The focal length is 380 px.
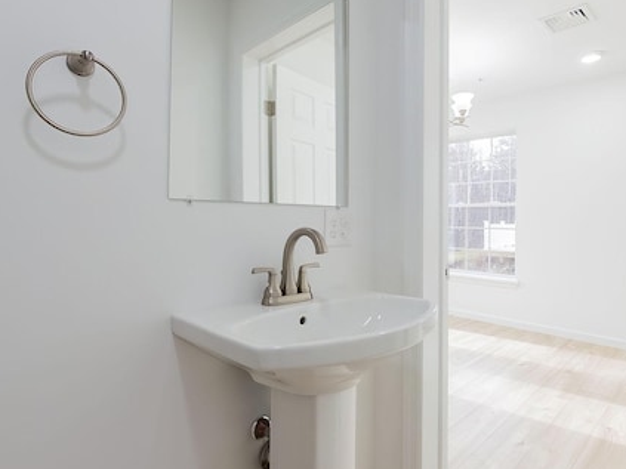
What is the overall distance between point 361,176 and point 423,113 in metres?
0.32

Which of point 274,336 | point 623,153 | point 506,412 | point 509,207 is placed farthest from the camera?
point 509,207

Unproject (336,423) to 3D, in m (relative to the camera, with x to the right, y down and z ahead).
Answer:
(0.07, 0.47, 0.98)

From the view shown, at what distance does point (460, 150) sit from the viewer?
168 inches

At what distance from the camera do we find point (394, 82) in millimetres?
1373

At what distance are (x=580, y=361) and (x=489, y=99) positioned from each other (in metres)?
2.64

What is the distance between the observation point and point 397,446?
1.39 meters

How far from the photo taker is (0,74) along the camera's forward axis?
79 centimetres

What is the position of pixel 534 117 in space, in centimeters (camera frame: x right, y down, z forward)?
(220, -116, 349)

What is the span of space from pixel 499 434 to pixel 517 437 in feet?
0.28

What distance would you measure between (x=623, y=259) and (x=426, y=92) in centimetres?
296

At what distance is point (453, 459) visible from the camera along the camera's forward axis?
1.78 metres

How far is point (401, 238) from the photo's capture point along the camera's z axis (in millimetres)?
1366

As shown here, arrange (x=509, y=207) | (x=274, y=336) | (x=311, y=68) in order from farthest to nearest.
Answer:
(x=509, y=207), (x=311, y=68), (x=274, y=336)

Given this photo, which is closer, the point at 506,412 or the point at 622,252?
the point at 506,412

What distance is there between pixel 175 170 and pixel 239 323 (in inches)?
16.4

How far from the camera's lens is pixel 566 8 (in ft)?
6.58

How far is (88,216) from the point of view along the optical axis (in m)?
0.88

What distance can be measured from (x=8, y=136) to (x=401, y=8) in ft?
4.04

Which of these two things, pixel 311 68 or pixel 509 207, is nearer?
pixel 311 68

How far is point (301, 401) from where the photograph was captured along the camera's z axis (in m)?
0.97

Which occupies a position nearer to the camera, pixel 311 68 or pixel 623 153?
pixel 311 68

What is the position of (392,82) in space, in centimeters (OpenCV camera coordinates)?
(31, -58, 138)
